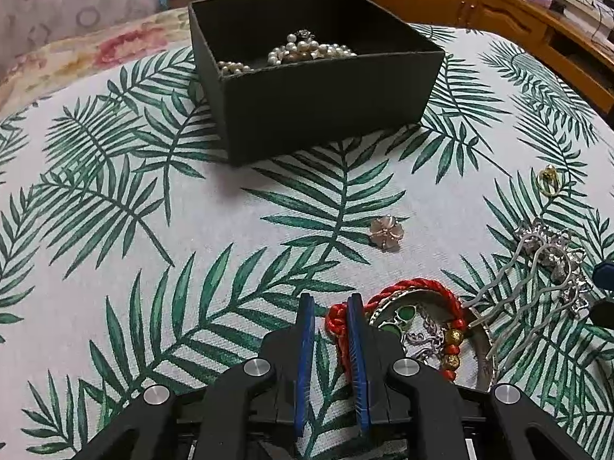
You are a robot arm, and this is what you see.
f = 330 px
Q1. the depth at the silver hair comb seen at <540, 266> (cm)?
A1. 15.7 centimeters

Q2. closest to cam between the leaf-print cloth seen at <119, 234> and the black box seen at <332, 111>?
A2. The leaf-print cloth

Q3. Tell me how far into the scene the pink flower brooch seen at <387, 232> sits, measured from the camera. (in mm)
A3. 154 millimeters

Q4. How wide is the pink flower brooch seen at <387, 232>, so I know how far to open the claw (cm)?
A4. 1.6 centimeters

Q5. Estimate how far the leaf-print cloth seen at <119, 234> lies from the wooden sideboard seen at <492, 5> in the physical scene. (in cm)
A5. 151.8 centimeters

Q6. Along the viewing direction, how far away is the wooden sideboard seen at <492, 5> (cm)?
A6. 103.9 centimeters

